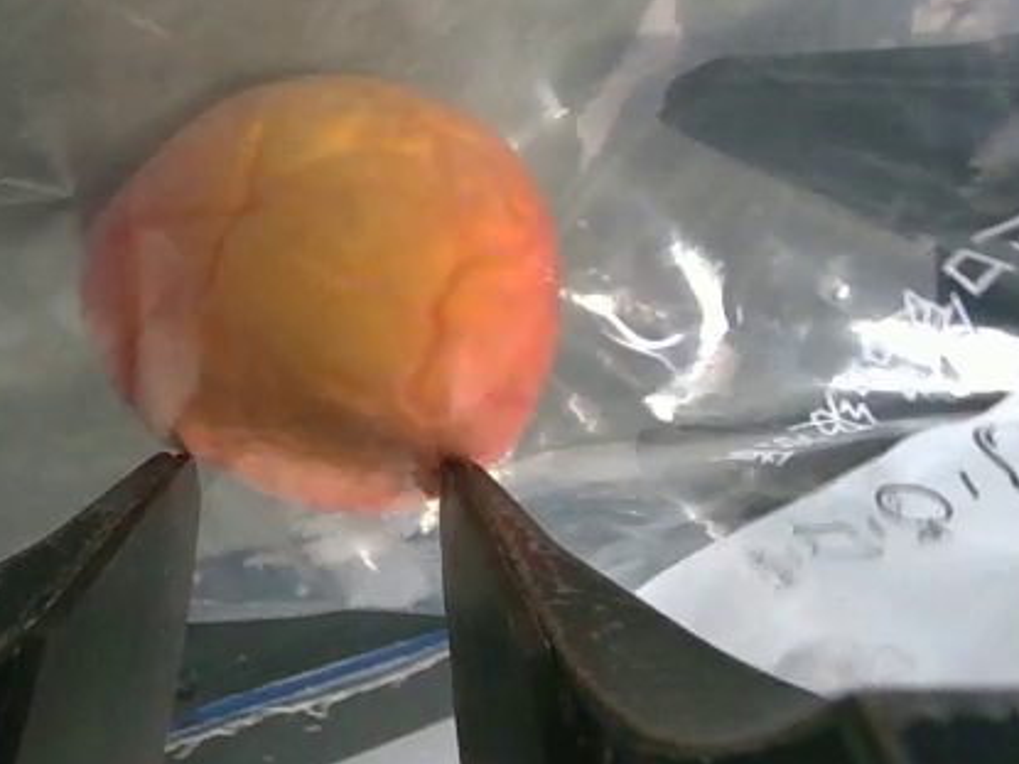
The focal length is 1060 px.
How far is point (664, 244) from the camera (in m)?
0.241
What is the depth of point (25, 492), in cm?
20.2
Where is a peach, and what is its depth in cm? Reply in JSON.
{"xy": [320, 254], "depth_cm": 13.3}
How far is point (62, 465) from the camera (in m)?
0.202
